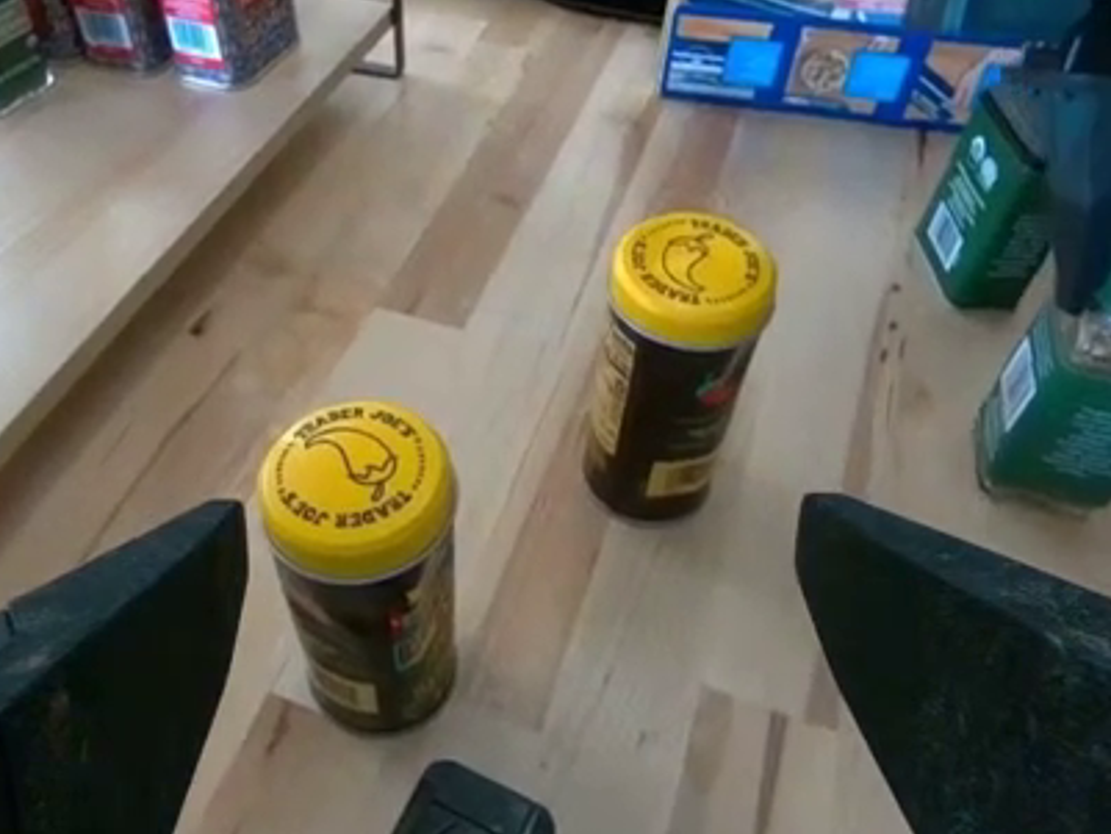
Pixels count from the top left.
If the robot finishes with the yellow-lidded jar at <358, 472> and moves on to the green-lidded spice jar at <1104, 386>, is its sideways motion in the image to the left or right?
Right
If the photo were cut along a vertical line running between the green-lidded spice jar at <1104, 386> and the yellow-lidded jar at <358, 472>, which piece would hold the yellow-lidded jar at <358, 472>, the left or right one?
Left
